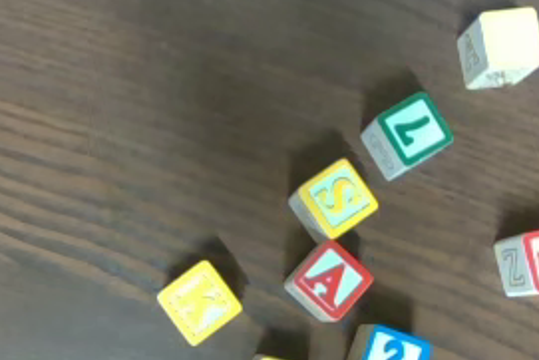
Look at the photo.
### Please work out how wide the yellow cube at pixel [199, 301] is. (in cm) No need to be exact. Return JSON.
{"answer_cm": 3}

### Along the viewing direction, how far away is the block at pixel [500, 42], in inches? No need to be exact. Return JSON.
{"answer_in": 13}

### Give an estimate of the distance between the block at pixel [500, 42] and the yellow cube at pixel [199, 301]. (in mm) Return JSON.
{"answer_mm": 200}

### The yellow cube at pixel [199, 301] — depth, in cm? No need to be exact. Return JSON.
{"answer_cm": 30}

